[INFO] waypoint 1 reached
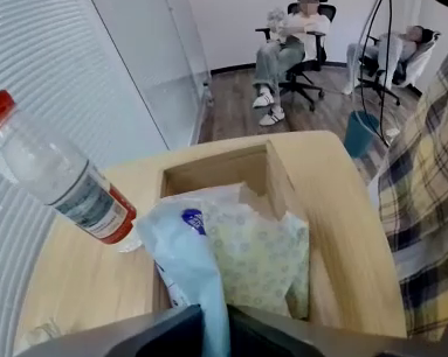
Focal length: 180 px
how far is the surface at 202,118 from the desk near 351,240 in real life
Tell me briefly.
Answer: Close to 179.6 centimetres.
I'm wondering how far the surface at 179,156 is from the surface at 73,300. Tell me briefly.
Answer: roughly 31.2 centimetres
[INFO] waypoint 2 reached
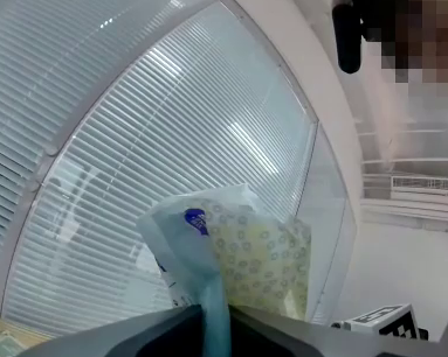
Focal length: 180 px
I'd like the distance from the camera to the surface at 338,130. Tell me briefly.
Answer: Approximately 173.3 centimetres.
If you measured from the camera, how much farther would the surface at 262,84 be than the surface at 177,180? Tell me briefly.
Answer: By about 36.0 centimetres.
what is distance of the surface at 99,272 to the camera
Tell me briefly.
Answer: Maybe 36.2 centimetres.
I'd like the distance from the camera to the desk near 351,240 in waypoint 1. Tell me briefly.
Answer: The desk near 351,240 in waypoint 1 sits about 16.7 centimetres away.
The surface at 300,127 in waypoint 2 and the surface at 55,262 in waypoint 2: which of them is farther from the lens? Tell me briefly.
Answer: The surface at 300,127 in waypoint 2 sits farther back.
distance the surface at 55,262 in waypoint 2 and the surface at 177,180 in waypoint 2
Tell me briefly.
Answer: 42.0 centimetres or so.
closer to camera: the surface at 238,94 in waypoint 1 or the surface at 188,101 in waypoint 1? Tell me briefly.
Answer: The surface at 188,101 in waypoint 1 is closer.
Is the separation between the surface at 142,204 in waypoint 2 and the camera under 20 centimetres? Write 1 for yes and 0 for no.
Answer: 0
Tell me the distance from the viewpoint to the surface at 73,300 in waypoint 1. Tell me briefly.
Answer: Its depth is about 16.2 centimetres.
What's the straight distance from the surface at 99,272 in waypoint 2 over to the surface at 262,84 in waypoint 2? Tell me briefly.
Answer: Around 107.2 centimetres, point to point.
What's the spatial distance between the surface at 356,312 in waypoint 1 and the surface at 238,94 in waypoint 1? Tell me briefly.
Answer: 229.7 centimetres
